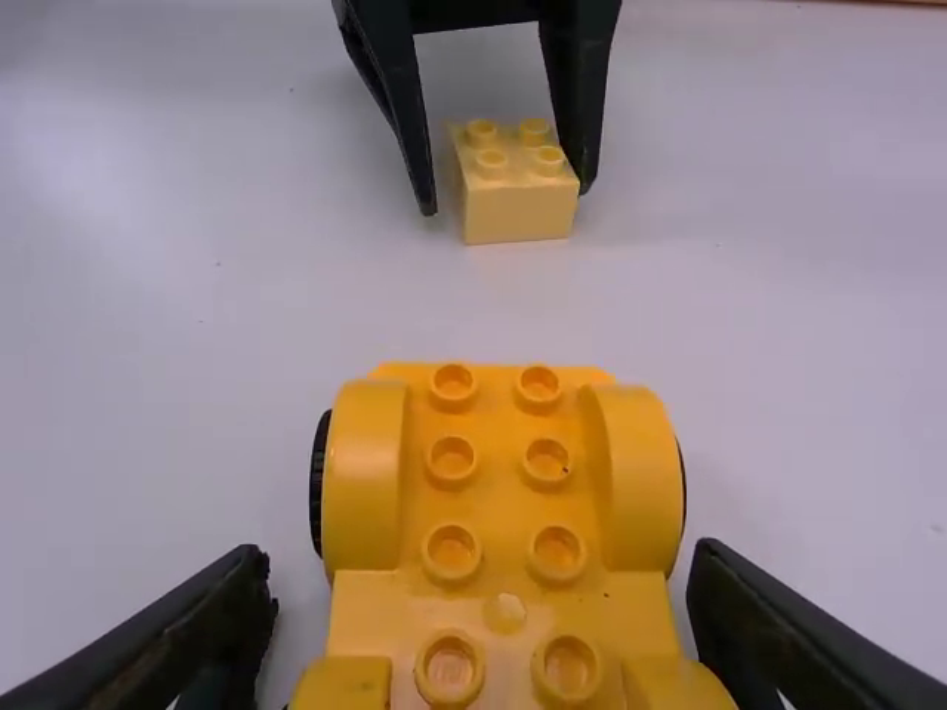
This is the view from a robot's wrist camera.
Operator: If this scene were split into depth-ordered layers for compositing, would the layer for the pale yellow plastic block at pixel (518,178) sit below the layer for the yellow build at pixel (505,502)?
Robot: yes
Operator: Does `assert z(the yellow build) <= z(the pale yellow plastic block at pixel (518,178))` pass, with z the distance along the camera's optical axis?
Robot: yes
